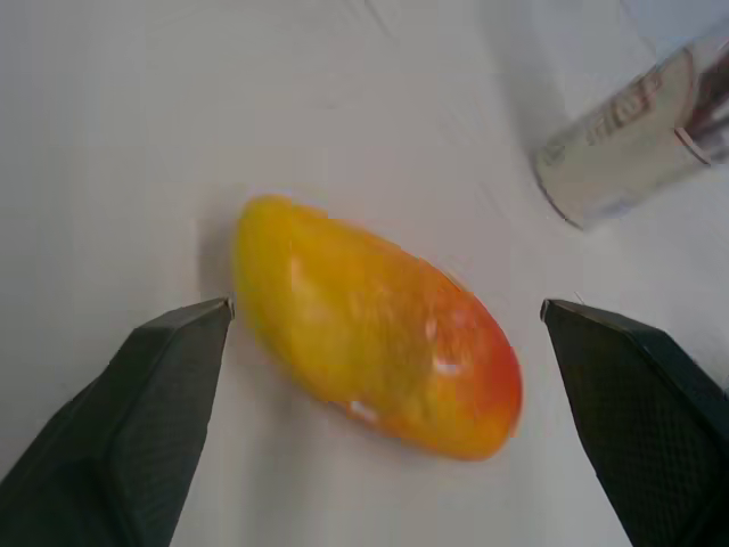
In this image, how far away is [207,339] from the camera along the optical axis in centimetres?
8.5

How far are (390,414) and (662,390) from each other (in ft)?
0.287

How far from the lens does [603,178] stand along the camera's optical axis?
0.259m

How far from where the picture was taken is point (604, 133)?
0.247 metres

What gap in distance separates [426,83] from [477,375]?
7.55 inches

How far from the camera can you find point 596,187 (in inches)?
10.42

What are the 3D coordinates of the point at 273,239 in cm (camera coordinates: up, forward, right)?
(1.0, 13.3, -2.5)

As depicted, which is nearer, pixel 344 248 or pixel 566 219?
pixel 344 248

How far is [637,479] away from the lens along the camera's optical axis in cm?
6.9

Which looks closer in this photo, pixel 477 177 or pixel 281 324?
pixel 281 324

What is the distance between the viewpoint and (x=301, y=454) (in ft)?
0.477

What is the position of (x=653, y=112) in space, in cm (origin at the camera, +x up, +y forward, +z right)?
(8.2, 22.8, 15.1)

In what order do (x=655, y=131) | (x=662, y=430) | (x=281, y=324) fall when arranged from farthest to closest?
1. (x=655, y=131)
2. (x=281, y=324)
3. (x=662, y=430)

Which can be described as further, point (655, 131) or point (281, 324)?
point (655, 131)

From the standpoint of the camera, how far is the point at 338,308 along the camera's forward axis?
0.131 metres

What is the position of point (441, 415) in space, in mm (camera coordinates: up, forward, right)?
(-45, 142, 26)

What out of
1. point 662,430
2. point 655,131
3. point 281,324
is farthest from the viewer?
point 655,131

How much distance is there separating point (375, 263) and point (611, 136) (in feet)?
0.603

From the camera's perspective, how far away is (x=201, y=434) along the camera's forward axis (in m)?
0.083

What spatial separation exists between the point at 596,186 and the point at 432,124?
0.342 feet

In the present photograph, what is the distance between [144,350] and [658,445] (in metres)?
0.077

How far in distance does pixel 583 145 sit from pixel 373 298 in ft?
0.627

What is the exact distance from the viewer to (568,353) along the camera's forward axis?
0.301ft
